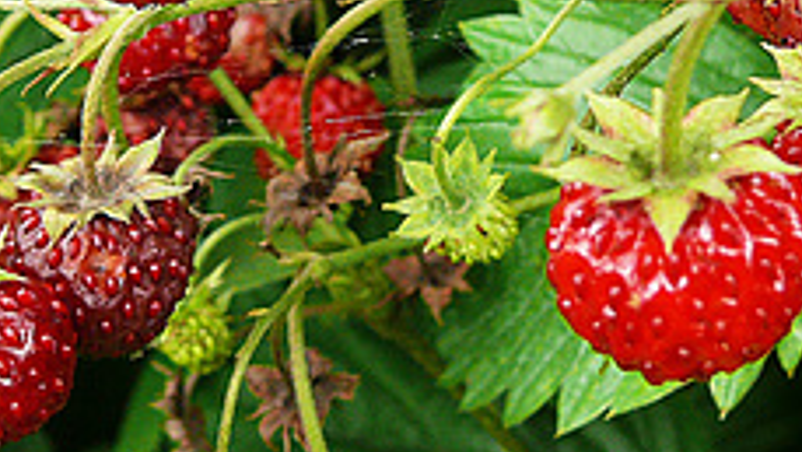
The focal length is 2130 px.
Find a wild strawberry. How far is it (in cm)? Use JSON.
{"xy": [681, 247], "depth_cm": 10.9}
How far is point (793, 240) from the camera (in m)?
0.111
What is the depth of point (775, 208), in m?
0.111
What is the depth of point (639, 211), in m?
0.111
